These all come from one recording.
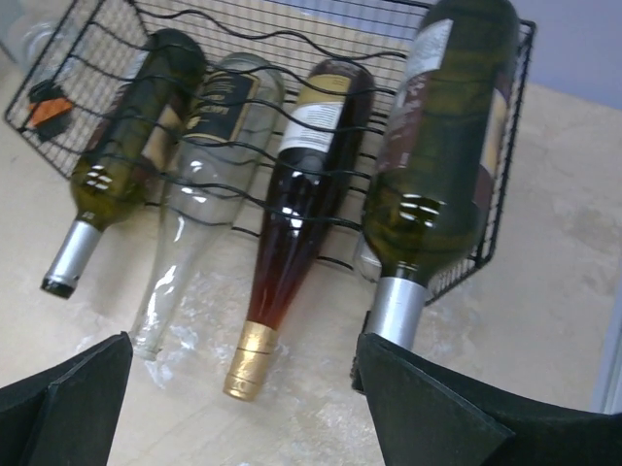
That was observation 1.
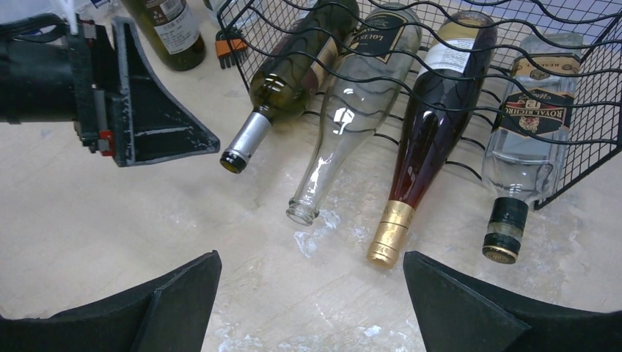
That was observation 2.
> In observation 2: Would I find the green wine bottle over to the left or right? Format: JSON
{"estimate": "left"}
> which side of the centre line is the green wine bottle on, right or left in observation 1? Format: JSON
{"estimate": "right"}
